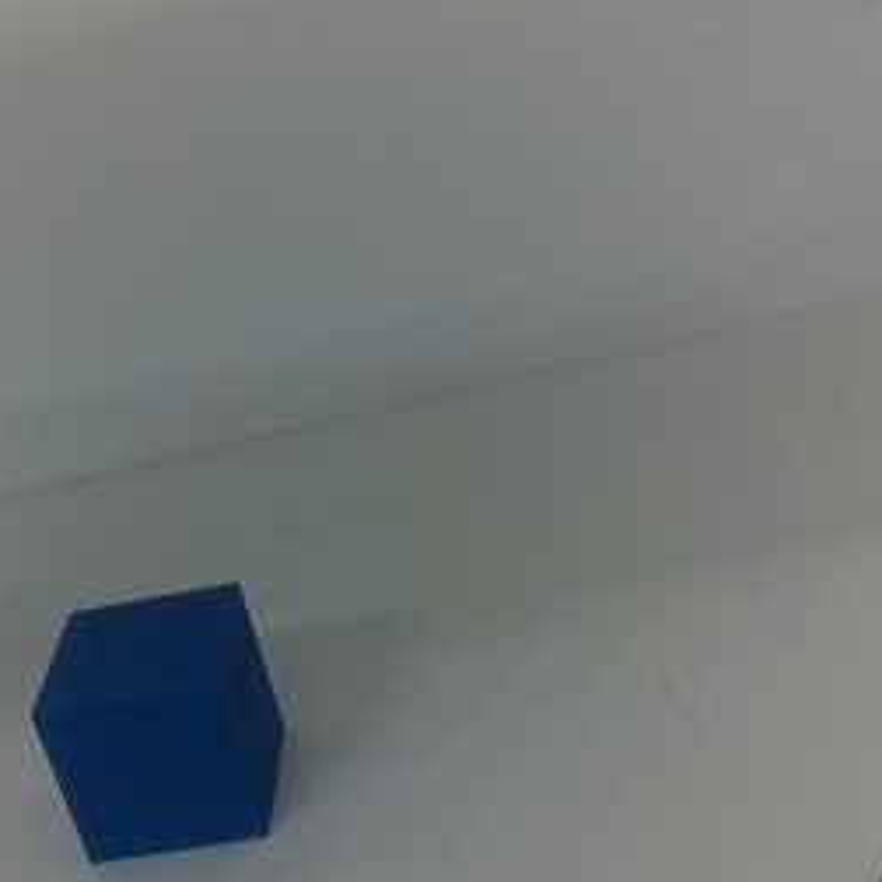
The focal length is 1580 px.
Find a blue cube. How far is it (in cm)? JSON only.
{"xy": [155, 722], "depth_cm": 39.9}
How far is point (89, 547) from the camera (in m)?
0.599
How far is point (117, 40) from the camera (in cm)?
58.1
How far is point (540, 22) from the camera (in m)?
0.577
